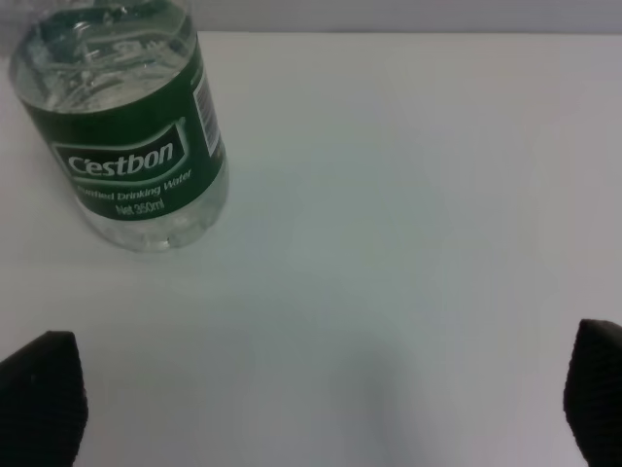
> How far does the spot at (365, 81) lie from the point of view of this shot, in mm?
285 millimeters
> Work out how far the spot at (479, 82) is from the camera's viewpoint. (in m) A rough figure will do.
0.28 meters
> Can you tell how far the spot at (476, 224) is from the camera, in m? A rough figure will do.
0.23 meters
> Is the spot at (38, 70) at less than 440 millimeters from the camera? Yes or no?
Yes
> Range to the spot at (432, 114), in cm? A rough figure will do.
27 centimeters
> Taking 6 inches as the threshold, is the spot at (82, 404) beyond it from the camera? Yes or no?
No
